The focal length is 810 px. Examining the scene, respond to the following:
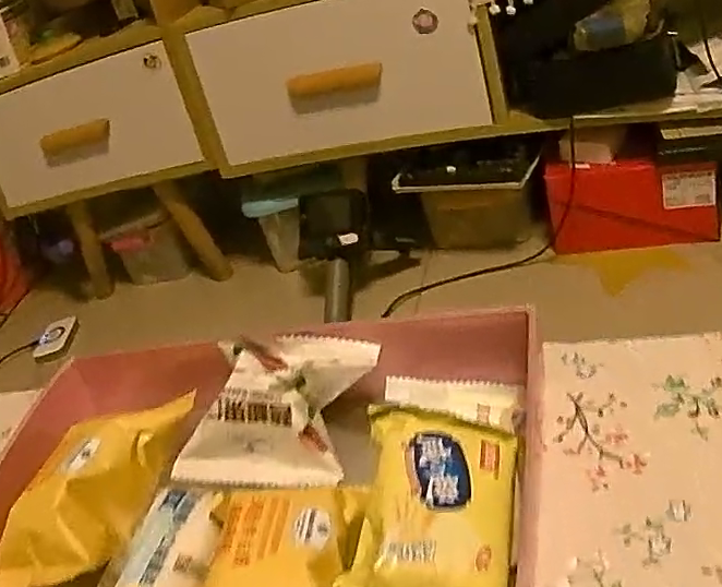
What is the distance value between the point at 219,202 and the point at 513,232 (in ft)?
1.43

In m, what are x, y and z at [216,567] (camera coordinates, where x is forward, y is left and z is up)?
(0.254, 0.049, -0.089)

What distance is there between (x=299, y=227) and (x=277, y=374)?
0.83 metres

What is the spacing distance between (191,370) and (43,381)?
2.742ft

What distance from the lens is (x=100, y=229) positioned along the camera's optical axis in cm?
124.3

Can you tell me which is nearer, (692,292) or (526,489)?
(526,489)

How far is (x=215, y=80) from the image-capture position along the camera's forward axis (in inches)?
40.26

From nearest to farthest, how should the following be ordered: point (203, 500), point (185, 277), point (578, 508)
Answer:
1. point (578, 508)
2. point (203, 500)
3. point (185, 277)

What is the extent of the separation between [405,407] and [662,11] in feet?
2.51

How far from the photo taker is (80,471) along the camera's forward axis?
0.33 m

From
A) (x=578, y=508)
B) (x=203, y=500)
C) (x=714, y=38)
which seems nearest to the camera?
(x=578, y=508)

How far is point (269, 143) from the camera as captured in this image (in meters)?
1.06

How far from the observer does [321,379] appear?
0.36m

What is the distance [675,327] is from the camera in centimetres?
88.8

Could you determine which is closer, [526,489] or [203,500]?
[526,489]

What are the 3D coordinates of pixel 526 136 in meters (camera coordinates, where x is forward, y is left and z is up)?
(1.035, -0.212, 0.208)

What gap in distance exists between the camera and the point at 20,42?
1.08 metres

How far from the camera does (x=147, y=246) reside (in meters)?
1.25

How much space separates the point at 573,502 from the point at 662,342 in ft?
0.38

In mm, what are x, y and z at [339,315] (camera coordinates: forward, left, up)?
(1025, 27, -28)

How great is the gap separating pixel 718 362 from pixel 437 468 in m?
0.16

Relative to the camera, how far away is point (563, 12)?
34.54 inches

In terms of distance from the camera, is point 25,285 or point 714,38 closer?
point 714,38
